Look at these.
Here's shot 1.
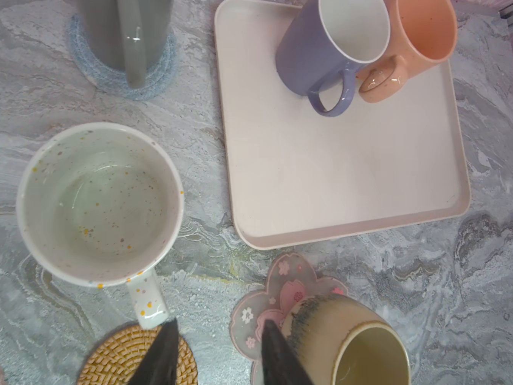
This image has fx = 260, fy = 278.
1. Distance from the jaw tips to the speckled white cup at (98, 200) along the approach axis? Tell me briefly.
Around 139 millimeters to go.
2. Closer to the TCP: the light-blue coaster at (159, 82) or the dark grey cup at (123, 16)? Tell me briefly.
The dark grey cup — that one's closer.
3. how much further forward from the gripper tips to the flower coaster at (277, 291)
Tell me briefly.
Roughly 145 millimeters.
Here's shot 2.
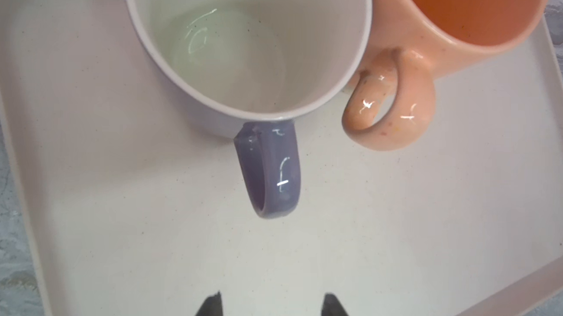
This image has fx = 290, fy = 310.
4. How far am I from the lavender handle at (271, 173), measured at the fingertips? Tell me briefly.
Close to 43 millimeters.
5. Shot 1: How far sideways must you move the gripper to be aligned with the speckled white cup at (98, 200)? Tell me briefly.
My estimate is 106 millimeters to the left.
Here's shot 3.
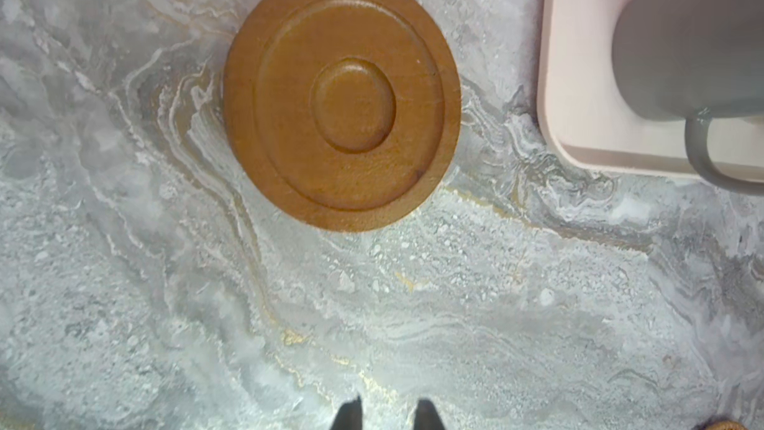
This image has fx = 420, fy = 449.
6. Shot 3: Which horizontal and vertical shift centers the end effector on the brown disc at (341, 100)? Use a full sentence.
19 millimeters to the left and 33 millimeters up should do it.
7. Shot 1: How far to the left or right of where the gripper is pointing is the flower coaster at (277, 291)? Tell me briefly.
Approximately 66 millimeters to the right.
